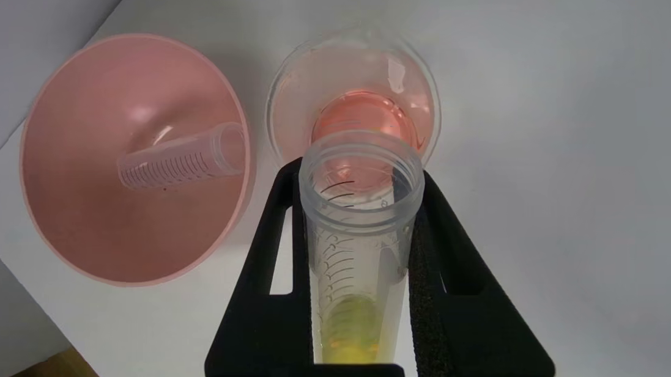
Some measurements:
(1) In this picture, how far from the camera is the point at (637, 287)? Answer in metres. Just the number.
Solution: 0.263
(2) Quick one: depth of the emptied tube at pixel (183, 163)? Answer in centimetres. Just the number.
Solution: 24.5
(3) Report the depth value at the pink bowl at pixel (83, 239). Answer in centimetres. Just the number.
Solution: 24.8
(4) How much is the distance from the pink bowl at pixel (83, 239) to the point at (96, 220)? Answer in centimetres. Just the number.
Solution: 1.9
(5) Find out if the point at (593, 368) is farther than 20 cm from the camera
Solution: Yes.
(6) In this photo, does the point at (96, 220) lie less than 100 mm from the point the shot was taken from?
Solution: No.
